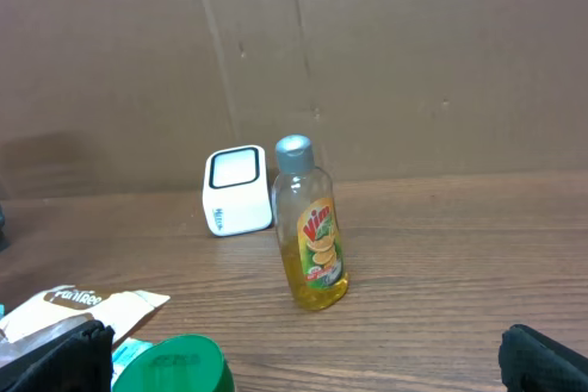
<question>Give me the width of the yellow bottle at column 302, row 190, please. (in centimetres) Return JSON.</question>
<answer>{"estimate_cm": 5.5}</answer>
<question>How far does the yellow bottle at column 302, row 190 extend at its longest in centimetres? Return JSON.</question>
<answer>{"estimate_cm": 16.5}</answer>
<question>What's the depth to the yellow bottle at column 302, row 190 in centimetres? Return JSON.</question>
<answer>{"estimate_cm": 33.0}</answer>
